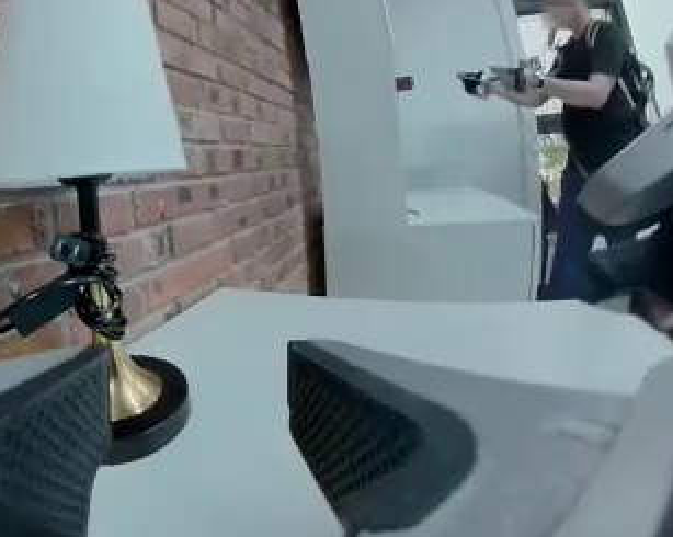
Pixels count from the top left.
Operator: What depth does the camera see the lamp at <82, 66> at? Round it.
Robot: In camera coordinates, the lamp at <82, 66> has a depth of 13 centimetres.
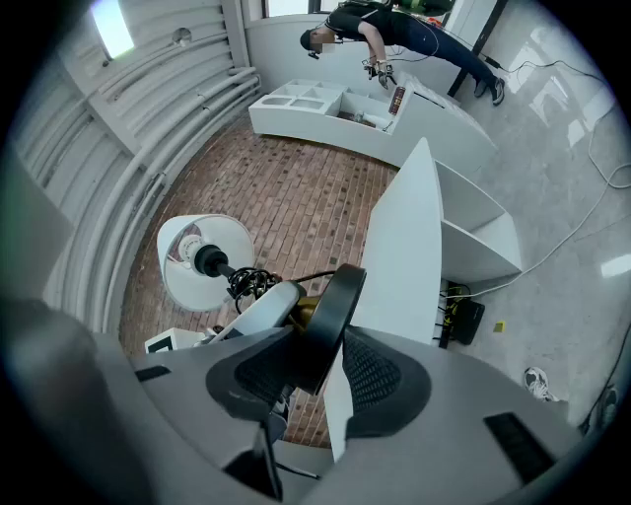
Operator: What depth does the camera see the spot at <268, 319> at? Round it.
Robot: In camera coordinates, the spot at <268, 319> has a depth of 12 centimetres.
